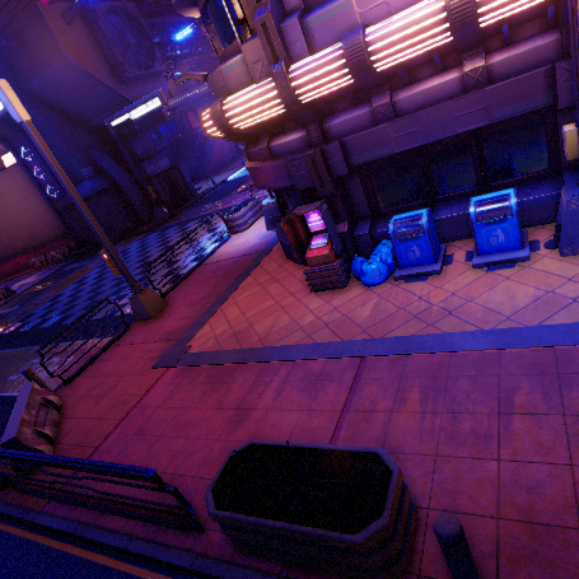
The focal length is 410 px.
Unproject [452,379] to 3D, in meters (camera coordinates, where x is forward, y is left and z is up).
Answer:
(5.83, -2.39, -1.34)

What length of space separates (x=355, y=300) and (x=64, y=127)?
2868 cm

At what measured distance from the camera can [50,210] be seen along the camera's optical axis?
33878 mm

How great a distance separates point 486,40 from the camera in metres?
7.71

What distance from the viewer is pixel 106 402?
31.1ft

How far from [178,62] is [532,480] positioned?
58858 millimetres

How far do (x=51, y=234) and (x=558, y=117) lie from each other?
37.4 m

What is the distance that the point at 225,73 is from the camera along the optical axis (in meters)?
9.73

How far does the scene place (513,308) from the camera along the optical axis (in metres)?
6.63

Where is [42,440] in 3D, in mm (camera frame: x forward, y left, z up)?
(8405, 5064, -3145)

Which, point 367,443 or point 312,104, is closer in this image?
point 367,443

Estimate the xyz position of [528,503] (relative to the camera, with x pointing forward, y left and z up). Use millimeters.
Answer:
(3979, -2448, -2191)

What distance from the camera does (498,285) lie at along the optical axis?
734cm

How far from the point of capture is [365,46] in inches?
301

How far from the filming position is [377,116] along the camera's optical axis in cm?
892

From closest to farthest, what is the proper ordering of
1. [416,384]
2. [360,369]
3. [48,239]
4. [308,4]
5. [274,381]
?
[416,384], [360,369], [274,381], [308,4], [48,239]

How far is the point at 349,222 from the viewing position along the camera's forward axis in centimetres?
1017

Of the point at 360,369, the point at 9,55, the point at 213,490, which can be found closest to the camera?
the point at 213,490

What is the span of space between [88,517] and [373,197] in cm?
884

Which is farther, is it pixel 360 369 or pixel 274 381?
pixel 274 381

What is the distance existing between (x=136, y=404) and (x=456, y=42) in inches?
370

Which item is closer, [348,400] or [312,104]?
[348,400]

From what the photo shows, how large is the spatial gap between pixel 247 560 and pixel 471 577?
2.59 metres
